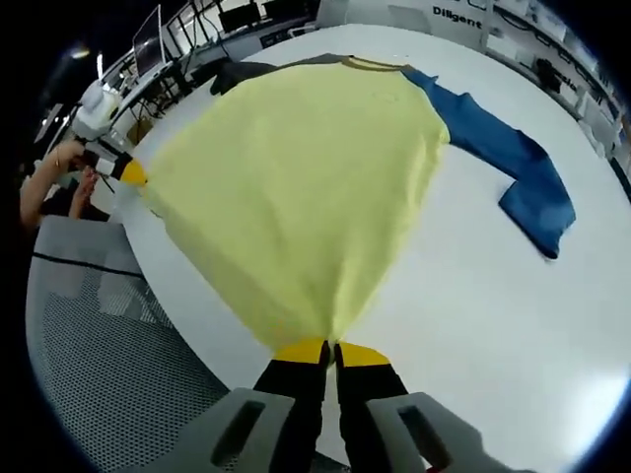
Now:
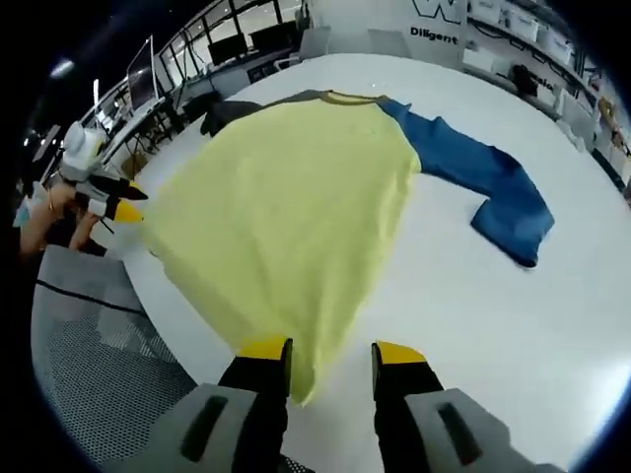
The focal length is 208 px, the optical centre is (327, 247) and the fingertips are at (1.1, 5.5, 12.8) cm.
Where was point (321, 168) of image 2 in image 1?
[344, 129]
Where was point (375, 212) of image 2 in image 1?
[403, 177]
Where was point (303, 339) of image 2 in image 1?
[320, 311]
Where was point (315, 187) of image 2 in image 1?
[337, 148]
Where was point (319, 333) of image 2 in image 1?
[339, 302]
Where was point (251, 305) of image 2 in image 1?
[263, 271]
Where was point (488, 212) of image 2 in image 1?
[516, 195]
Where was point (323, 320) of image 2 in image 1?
[344, 288]
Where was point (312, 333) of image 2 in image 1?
[330, 303]
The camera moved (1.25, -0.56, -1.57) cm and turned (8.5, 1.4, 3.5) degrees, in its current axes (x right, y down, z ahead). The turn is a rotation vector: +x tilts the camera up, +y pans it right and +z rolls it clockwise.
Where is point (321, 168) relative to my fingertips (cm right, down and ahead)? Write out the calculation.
In image 1: (344, 129)
Lens distortion: too large to triangulate
Depth by eye ≈ 22.1 cm
Right of the camera ≈ -0.6 cm
Down from the camera ≈ -8.9 cm
Offset = (right, down, depth) - fingertips = (-0.6, -8.9, 22.1) - (1.1, 5.5, 12.8) = (-1.7, -14.4, 9.3) cm
Between the fingers? no
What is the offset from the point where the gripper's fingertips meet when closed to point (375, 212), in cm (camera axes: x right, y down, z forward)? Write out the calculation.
In image 1: (403, 177)
Lens distortion: too large to triangulate
Depth by eye ≈ 18.1 cm
Right of the camera = (x - centre x) × depth / focal length = (375 - 327) × 18.1 / 208 = 4.2 cm
Down from the camera = (y - centre y) × depth / focal length = (212 - 247) × 18.1 / 208 = -3.0 cm
Offset = (right, down, depth) - fingertips = (4.2, -3.0, 18.1) - (1.1, 5.5, 12.8) = (3.1, -8.5, 5.3) cm
Between the fingers? no
